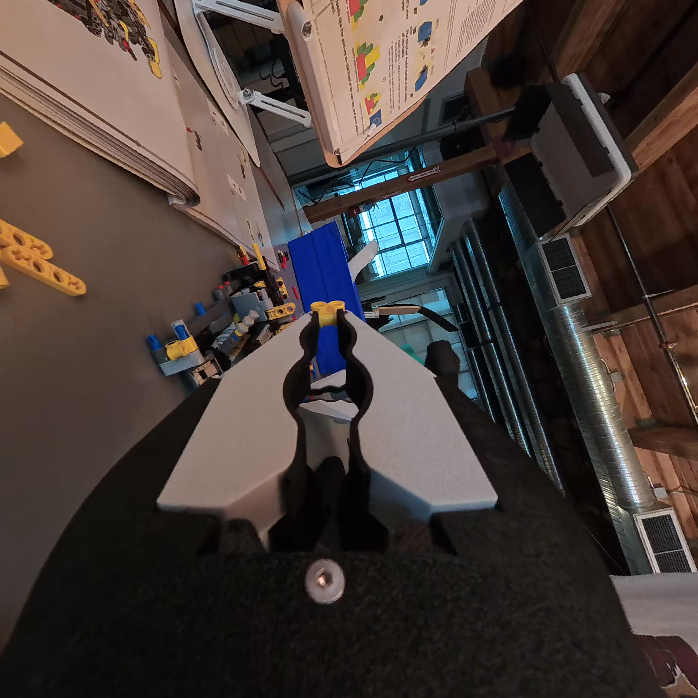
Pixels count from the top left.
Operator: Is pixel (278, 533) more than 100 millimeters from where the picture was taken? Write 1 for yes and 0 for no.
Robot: 1
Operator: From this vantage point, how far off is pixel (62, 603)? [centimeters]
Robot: 4.9 centimeters
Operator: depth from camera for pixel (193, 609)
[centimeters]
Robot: 4.6 centimeters
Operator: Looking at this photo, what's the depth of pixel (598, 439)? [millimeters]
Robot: 3526 millimeters
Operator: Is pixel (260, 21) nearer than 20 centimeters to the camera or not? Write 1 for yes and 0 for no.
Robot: 0
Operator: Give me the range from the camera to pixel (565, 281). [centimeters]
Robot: 349.2 centimeters
